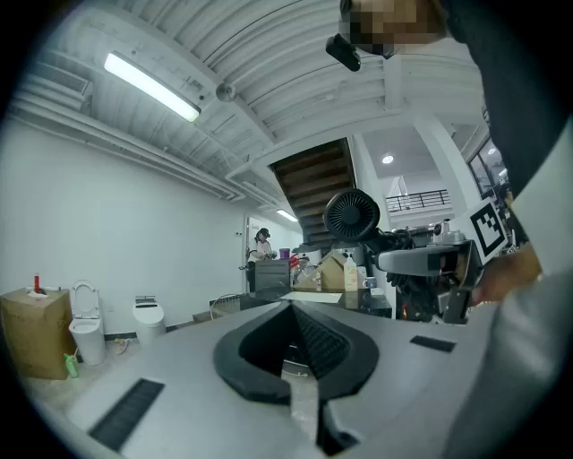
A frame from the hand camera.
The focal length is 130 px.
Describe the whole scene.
A wide-angle view looks across a grey tabletop in a bright room with white walls and exposed ceiling beams and pipes. Two white toilets and a cardboard box stand along the left wall, and a person is in the background. Someone in dark clothing is close by at the right, near a device with a black-and-white square marker.
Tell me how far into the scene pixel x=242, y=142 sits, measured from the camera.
Approximately 1.84 metres
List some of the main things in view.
Two toilets, cardboard boxes, a grey table, a black round fan-like object, a square marker, ceiling lights and people.
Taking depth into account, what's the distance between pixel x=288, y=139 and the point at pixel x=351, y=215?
Approximately 1.87 metres
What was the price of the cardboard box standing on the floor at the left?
Can't tell from the photo.
